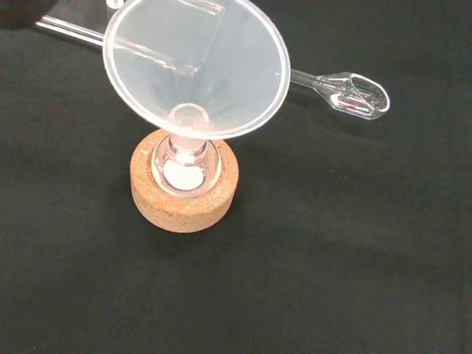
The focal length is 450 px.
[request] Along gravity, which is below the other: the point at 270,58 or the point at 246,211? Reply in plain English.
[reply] The point at 246,211 is lower.
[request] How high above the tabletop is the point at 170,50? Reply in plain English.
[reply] It's 133 mm up.
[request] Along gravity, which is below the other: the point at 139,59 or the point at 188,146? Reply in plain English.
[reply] It's the point at 188,146.
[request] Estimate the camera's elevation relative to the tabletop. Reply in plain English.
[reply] The camera is at 308 mm.
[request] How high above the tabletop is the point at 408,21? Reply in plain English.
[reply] It's 0 mm up.
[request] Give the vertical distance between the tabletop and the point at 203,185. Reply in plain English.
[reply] Its height is 33 mm.
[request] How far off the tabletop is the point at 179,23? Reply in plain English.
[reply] It's 143 mm up.
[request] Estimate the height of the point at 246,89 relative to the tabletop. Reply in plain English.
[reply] Its height is 131 mm.
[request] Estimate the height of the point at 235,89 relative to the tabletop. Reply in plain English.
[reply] It's 127 mm up.
